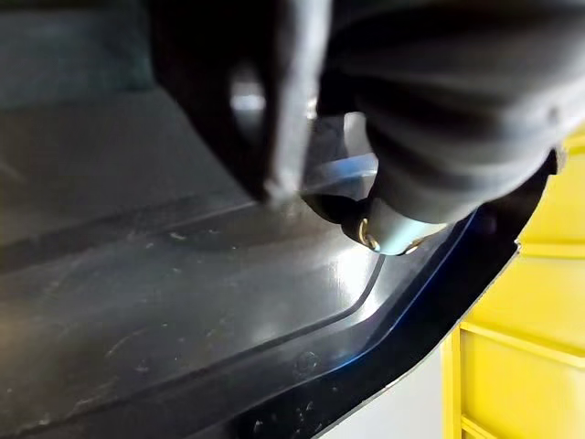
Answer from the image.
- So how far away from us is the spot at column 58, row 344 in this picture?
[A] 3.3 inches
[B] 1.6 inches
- [A] 3.3 inches
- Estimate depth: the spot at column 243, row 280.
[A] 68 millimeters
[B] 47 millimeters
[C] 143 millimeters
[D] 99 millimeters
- [D] 99 millimeters
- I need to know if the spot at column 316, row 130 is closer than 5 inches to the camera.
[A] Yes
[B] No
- [A] Yes
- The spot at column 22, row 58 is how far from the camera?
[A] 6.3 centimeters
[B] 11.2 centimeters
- [A] 6.3 centimeters
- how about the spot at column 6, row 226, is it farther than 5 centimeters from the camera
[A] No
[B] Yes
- [B] Yes
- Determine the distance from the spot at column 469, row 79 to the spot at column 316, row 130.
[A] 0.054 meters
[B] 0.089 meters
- [A] 0.054 meters
